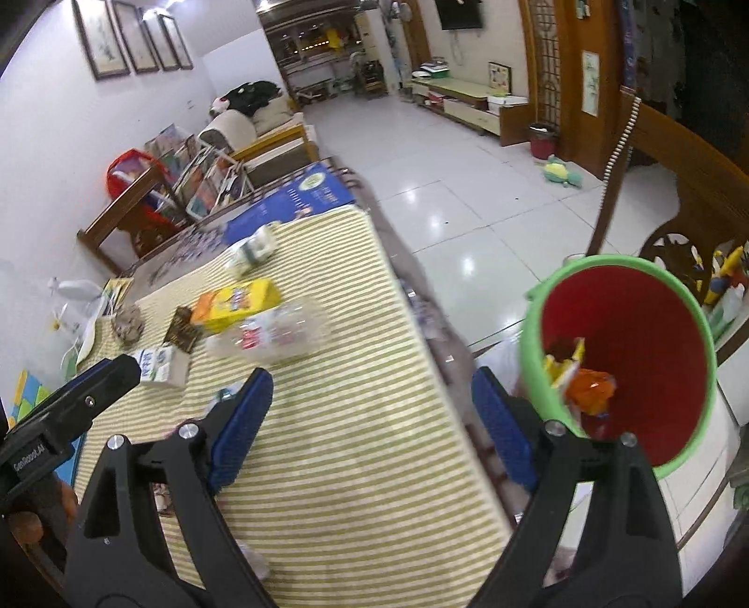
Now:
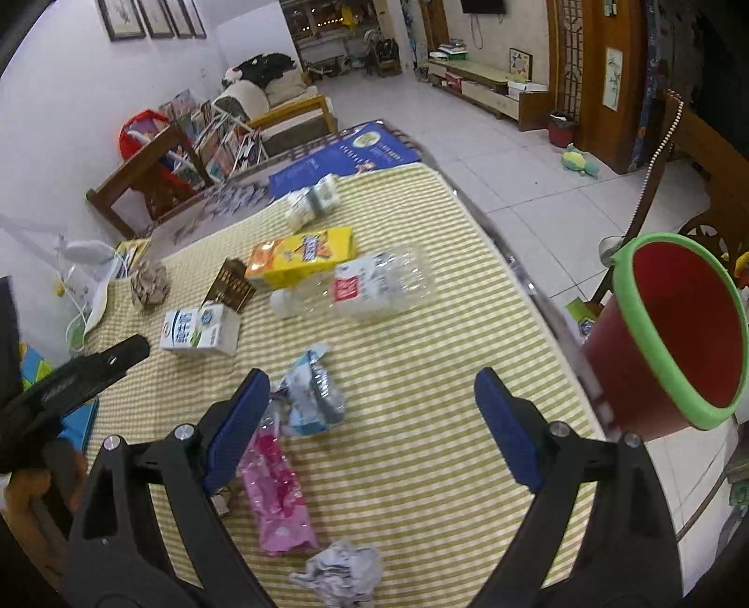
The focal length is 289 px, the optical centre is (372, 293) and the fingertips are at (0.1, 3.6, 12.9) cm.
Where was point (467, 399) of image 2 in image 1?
[348, 438]
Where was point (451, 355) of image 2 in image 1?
[340, 397]
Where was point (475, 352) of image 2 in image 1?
[362, 396]
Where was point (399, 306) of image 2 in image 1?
[299, 352]
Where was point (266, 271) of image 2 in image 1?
[205, 319]
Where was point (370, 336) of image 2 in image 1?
[280, 376]
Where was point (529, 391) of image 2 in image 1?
[408, 436]
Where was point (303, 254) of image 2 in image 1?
[231, 304]
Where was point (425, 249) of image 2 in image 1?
[336, 296]
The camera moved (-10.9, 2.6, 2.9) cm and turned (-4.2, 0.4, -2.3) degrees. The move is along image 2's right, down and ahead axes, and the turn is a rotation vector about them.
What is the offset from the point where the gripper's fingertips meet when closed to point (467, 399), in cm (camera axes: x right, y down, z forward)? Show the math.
Match in image 1: (348, 438)
Lens distortion: too large to triangulate
Estimated depth ~ 22.3 cm
Right of the camera ~ 8.0 cm
Down from the camera ~ 8.9 cm
Offset = (right, down, depth) - fingertips = (8.0, 8.9, 22.3) - (0.1, 3.6, 12.9) = (7.9, 5.3, 9.4) cm
Is that point where the fingertips would close? no
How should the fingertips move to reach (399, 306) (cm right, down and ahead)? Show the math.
Match in image 1: (299, 352)
Lens distortion: small
With the camera's turn undone = (299, 352) rotated by (4.2, -0.4, 2.3) degrees = (296, 327)
Shift in x = 296 - 399 = -103 px
Pixels from centre = 296 - 372 = -76 px
Depth = (focal length * move right - pixels from centre * move ahead) / shift = (289 * (-10.9) - (-76) * 2.9) / (-103) = (-3150.1 - (-220.4)) / (-103) = -2929.7 / (-103) = 28.4 cm
Right of the camera = (x - centre x) * depth / focal length = (399 - 372) * 28.4 / 289 = 2.7 cm
Down from the camera = (y - centre y) * depth / focal length = (306 - 293) * 28.4 / 289 = 1.3 cm
Offset = (right, down, depth) - fingertips = (2.7, 1.3, 28.4) - (0.1, 3.6, 12.9) = (2.6, -2.3, 15.5) cm
Is that point where the fingertips would close? no
